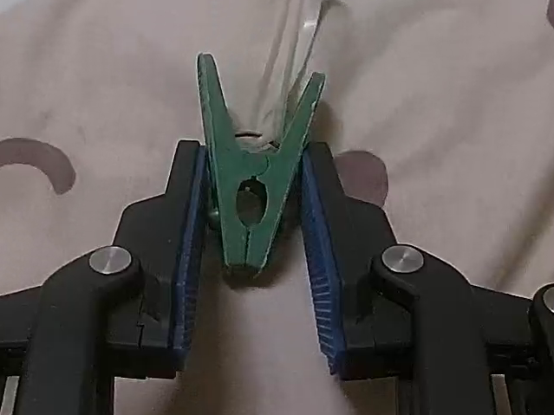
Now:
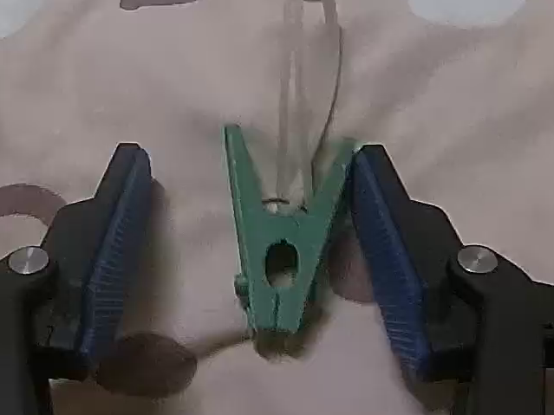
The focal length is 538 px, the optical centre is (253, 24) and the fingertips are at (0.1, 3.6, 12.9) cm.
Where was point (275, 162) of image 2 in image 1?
[253, 104]
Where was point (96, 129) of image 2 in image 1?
[95, 88]
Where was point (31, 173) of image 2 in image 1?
[32, 128]
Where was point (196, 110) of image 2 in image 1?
[185, 68]
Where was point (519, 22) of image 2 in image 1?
out of view
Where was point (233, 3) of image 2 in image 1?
out of view
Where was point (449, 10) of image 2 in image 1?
out of view
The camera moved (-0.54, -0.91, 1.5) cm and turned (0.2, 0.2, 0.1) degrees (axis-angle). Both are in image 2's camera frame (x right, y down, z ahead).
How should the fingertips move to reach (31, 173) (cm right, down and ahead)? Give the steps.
Same point in image 1: (32, 128)
Lens distortion: too large to triangulate
Estimated depth ≈ 13.2 cm
Right of the camera ≈ -6.0 cm
Down from the camera ≈ 4.0 cm
From the fingertips = (right, down, depth) - fingertips = (-6.0, 4.0, 13.2) - (0.1, 3.6, 12.9) = (-6.1, 0.4, 0.3) cm
Between the fingers? no
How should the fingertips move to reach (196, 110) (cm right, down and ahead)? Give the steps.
Same point in image 1: (185, 68)
Lens distortion: small
Without the rotation = (185, 68) rotated by (-0.2, -0.2, -0.1) degrees = (183, 70)
Shift in y = 70 - 110 = -40 px
Pixels from centre = 70 - 24 = 46 px
Depth = (focal length × move down - pixels from centre × move ahead) / shift = (538 × (-0.91) - 46 × 1.5) / (-40) = (-489.58 - 69) / (-40) = -558.58 / (-40) = 14.0 cm
Right of the camera = (x - centre x) × depth / focal length = (196 - 253) × 14.0 / 538 = -1.5 cm
Down from the camera = (y - centre y) × depth / focal length = (110 - 24) × 14.0 / 538 = 2.2 cm
From the fingertips = (right, down, depth) - fingertips = (-1.5, 2.2, 14.0) - (0.1, 3.6, 12.9) = (-1.6, -1.4, 1.1) cm
Between the fingers? maybe
